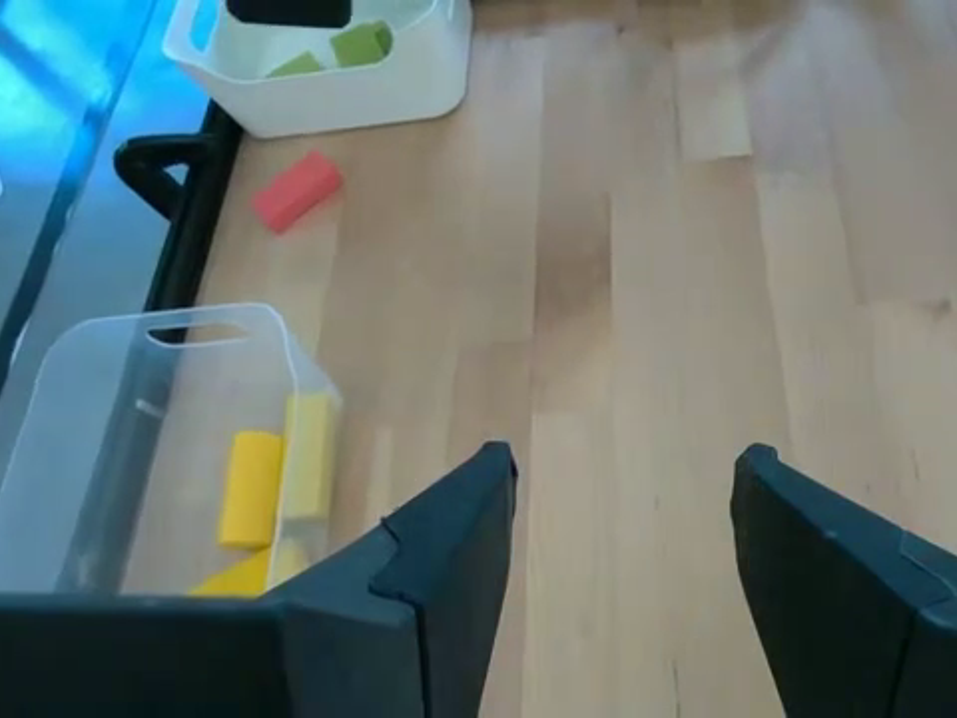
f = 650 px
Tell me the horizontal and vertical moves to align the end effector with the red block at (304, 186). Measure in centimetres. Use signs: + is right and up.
-20.5, +1.7
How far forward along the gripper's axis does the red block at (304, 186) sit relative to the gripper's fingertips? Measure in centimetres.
39.8
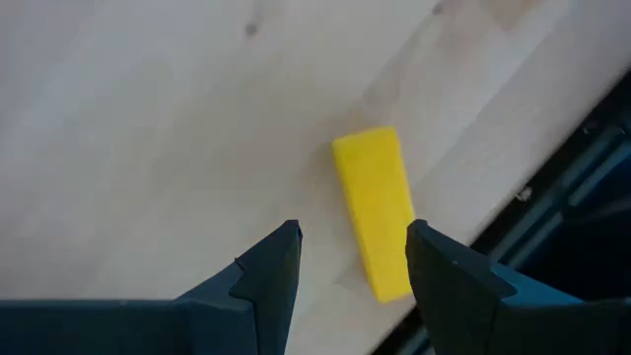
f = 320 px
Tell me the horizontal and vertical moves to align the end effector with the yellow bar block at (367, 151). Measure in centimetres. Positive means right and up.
+1.0, +2.2
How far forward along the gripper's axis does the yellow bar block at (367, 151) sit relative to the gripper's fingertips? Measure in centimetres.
3.1
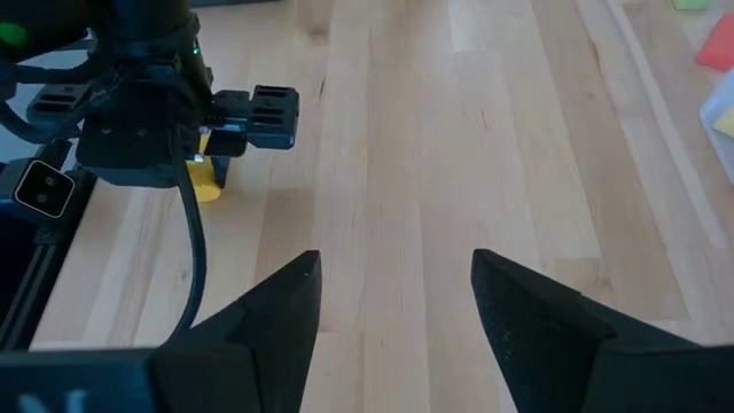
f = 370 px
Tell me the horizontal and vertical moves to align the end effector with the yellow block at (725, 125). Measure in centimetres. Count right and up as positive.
+29.3, +1.0
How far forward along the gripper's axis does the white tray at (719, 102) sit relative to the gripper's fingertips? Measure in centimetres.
23.2
